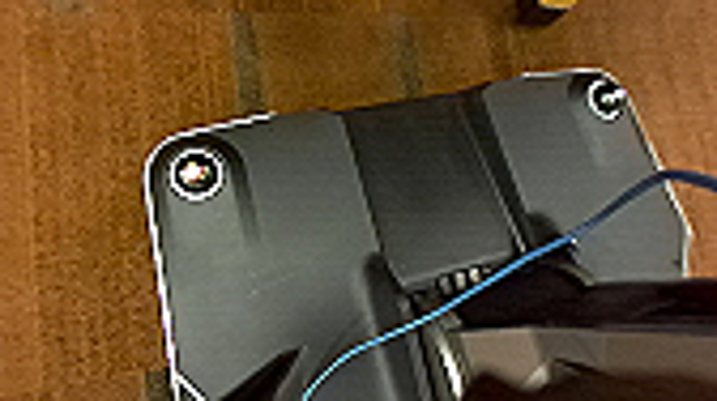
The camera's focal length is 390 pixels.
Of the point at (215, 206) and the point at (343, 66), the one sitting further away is the point at (343, 66).
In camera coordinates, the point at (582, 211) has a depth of 48.5 centimetres.
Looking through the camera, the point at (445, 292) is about 44.1 centimetres away.
